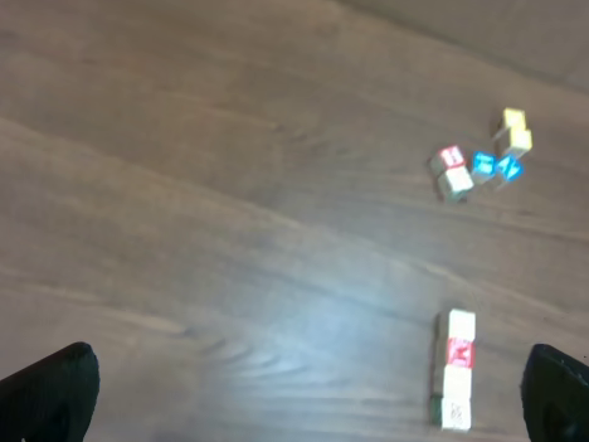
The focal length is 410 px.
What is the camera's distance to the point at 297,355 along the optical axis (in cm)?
45.2

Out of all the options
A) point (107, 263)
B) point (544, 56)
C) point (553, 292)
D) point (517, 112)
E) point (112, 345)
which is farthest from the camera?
point (544, 56)

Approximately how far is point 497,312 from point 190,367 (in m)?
0.37

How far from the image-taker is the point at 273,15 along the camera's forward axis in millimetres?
618

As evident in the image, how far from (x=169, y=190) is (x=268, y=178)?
0.12 m

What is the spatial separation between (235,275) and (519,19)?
1.777ft

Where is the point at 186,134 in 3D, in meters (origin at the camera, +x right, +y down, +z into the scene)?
(-0.138, -0.111, 0.527)

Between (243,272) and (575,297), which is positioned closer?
(243,272)

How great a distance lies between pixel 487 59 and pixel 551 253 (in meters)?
0.32

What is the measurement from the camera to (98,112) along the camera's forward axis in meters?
0.52

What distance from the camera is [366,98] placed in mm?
588

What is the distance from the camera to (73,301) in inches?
17.31

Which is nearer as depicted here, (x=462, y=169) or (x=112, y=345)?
(x=112, y=345)

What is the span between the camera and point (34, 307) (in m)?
0.43

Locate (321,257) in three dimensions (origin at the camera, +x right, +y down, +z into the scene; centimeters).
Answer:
(3.3, 4.4, 49.5)

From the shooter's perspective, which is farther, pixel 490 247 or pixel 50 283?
pixel 490 247

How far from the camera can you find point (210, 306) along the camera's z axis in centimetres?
45.8

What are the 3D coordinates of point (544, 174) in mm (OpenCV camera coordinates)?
(365, -68, 586)

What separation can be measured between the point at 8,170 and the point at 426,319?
20.54 inches

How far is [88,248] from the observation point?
46.1cm

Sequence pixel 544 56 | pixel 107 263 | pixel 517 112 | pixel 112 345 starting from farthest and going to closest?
pixel 544 56, pixel 517 112, pixel 107 263, pixel 112 345

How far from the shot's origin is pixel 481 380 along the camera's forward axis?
18.49 inches

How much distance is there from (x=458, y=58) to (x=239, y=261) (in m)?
0.47
